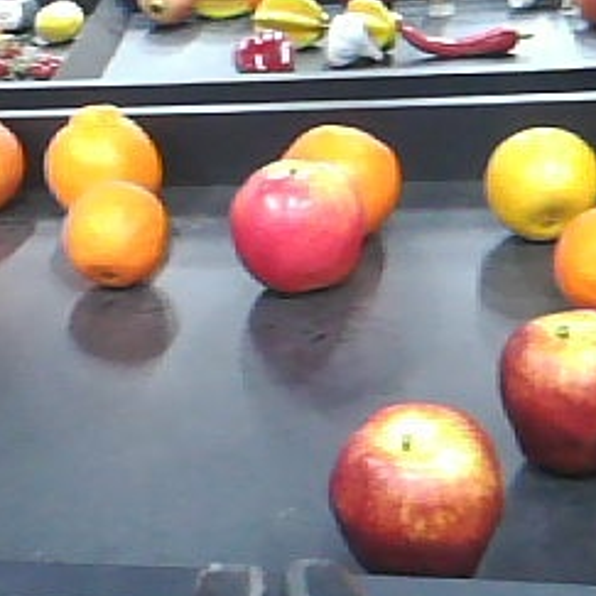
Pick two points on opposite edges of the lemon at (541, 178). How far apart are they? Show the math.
True size ≈ 8.2 cm
Edges: (497, 217), (585, 141)
Size in the image = √((585 − 497)² + (217 − 141)²) = 116 px
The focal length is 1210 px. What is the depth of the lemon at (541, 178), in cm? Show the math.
Distance = focal length × true size / size in the image = 1210 × 8.2 / 116 = 85.5 cm
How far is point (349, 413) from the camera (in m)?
0.695
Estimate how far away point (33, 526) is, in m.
0.614
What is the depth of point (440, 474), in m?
0.499
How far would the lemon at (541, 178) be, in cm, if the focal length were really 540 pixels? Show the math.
Distance = focal length × true size / size in the image = 540 × 8.2 / 116 = 38.2 cm
